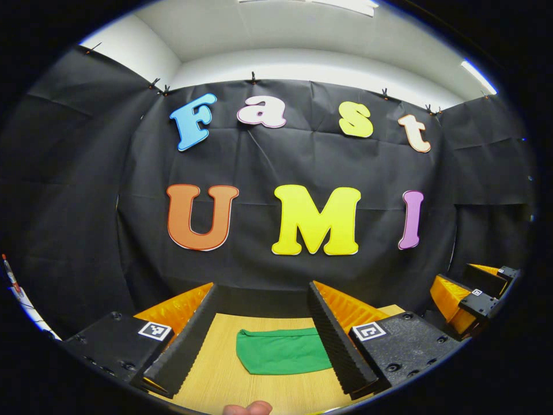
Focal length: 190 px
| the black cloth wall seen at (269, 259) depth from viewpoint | 65.1 centimeters. |
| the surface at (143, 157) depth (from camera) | 66.6 centimeters. |
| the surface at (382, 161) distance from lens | 69.5 centimeters. |
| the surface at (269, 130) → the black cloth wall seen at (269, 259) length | 57.7 centimeters. |
